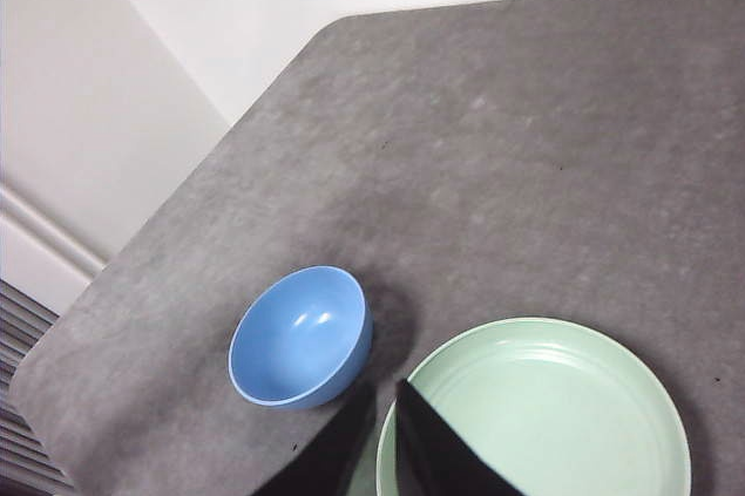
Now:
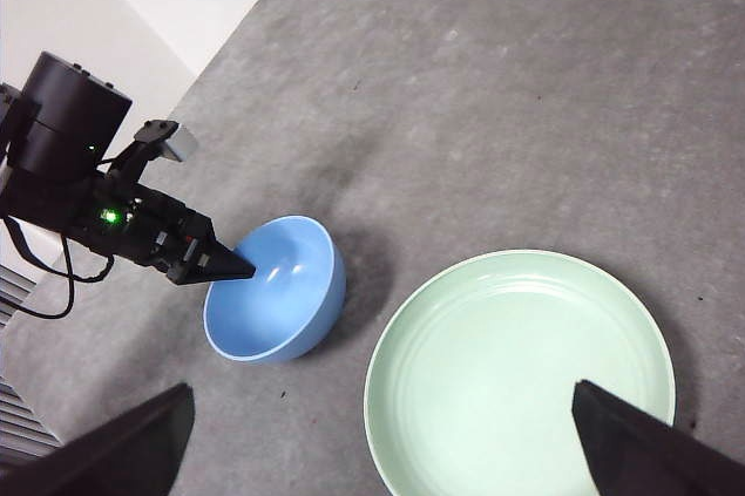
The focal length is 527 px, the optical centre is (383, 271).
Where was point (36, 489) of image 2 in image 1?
on the gripper
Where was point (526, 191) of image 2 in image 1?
[545, 259]
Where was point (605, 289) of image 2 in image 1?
[623, 363]
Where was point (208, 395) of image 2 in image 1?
[219, 443]
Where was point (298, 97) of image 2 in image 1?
[327, 153]
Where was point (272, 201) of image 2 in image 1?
[296, 251]
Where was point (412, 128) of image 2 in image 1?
[436, 189]
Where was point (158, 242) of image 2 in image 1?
moved
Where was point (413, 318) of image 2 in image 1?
[429, 379]
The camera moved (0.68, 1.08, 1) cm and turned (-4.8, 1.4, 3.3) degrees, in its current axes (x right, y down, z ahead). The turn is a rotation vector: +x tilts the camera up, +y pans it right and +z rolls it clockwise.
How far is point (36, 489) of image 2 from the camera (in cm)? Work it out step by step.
Match in image 1: it moves with the camera, so can't triangulate
Depth by eye ≈ 7.8 cm
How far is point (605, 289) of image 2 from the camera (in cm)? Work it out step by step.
Match in image 1: (623, 363)
Lens distortion: small
With the camera's turn undone = (623, 363) rotated by (4.8, -1.4, -3.3) degrees = (609, 304)
Shift in y = 304 − 289 = 15 px
Pixels from centre = 304 − 271 = 33 px
Depth = (focal length × move down − pixels from centre × move ahead) ÷ shift = (527 × 1.08 − 33 × 1) ÷ 15 = (569.16 − 33) ÷ 15 = 536.16 ÷ 15 = 35.7 cm
